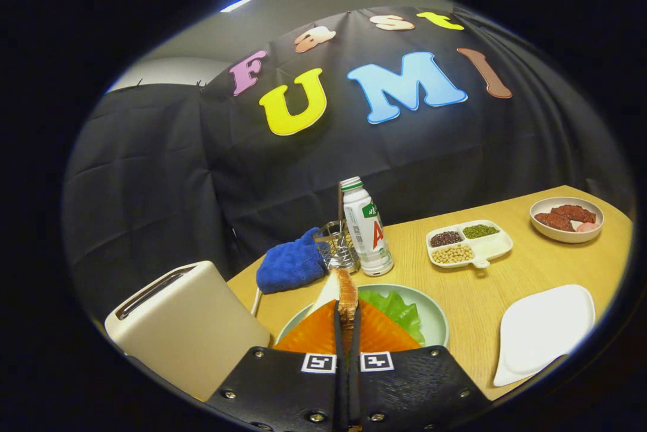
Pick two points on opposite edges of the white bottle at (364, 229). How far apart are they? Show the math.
True size ≈ 5.9 cm
Endpoints: (350, 234), (381, 224)
Size in the image = √((381 - 350)² + (234 - 224)²) = 33 px
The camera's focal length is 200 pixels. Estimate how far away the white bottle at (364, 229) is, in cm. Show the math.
Distance from the camera = focal length · true size / size in the image = 200 · 5.9 / 33 = 35.8 cm
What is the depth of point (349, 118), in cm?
58.0
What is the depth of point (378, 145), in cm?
58.3
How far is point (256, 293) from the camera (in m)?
0.40
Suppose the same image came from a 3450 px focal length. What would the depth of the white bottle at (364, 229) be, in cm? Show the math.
Distance from the camera = focal length · true size / size in the image = 3450 · 5.9 / 33 = 616.8 cm
